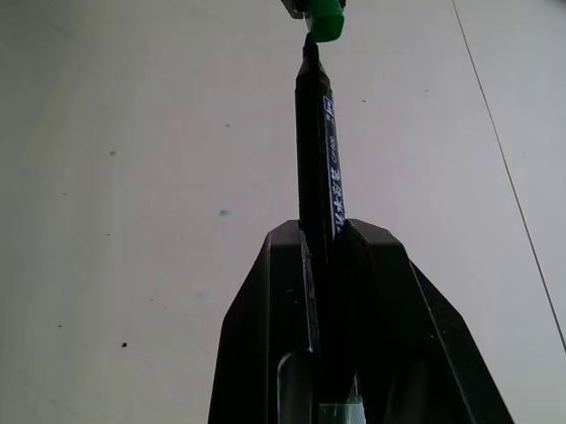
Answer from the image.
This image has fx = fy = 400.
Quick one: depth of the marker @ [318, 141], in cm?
9.9

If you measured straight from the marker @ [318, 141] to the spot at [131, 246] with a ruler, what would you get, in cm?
9.3

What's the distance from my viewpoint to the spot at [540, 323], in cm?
21.8

